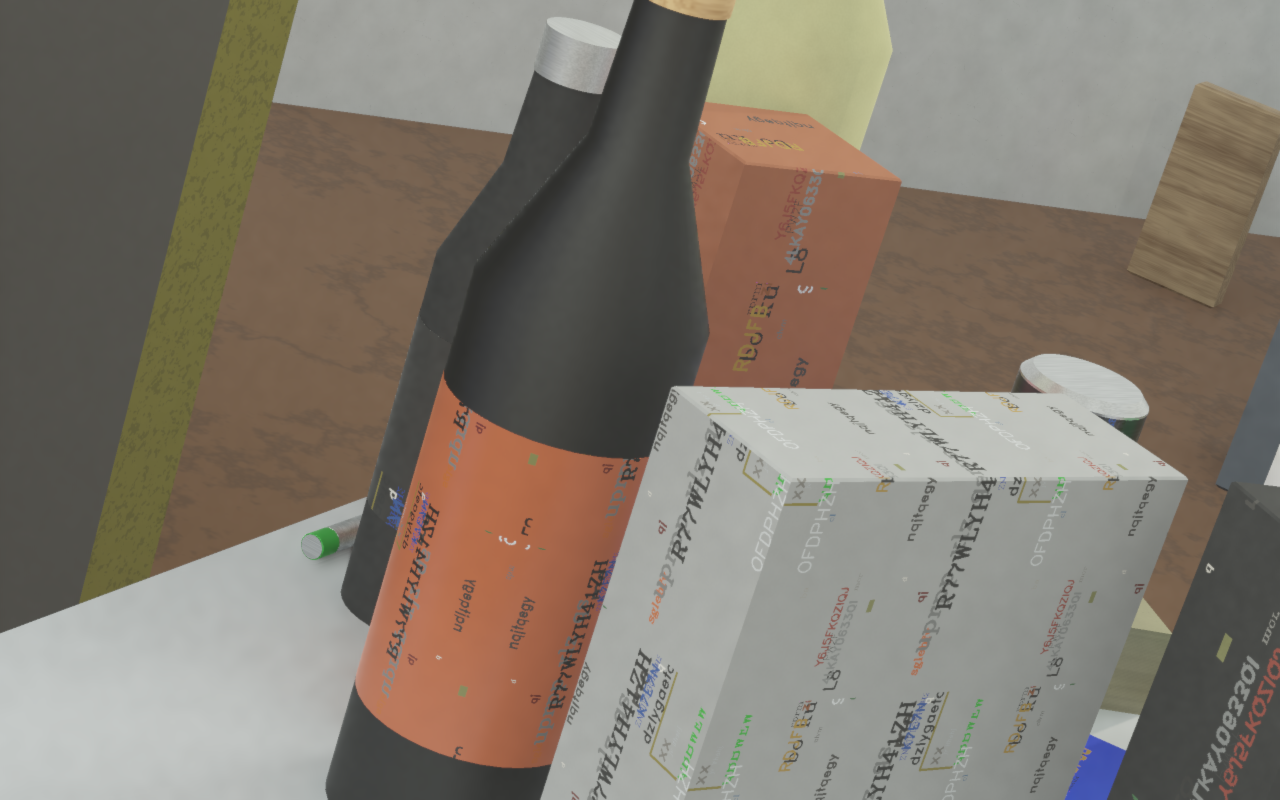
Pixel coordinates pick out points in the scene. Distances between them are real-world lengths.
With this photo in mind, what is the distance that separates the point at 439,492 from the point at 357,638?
0.591 ft

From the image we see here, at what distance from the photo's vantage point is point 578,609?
37.14 inches

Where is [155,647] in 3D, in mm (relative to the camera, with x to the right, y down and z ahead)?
(-168, 86, 1052)

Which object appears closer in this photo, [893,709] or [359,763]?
[893,709]

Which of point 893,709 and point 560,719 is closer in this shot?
point 893,709

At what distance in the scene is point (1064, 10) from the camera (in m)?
4.51

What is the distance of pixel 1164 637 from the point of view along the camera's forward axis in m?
1.23

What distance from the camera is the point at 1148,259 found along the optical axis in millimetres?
4424

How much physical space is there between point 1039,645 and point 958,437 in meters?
0.07

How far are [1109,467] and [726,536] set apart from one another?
132 millimetres

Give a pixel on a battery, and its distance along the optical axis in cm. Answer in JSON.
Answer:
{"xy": [330, 539], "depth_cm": 115.3}

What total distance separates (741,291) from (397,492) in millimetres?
145

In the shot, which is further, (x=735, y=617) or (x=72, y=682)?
(x=72, y=682)

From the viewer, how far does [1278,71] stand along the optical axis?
15.594 feet

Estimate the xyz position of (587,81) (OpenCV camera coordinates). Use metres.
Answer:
(-0.018, -0.110, 1.053)

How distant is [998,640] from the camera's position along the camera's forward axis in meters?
0.89

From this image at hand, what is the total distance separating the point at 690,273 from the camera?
922 millimetres

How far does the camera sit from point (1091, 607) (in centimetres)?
91.2
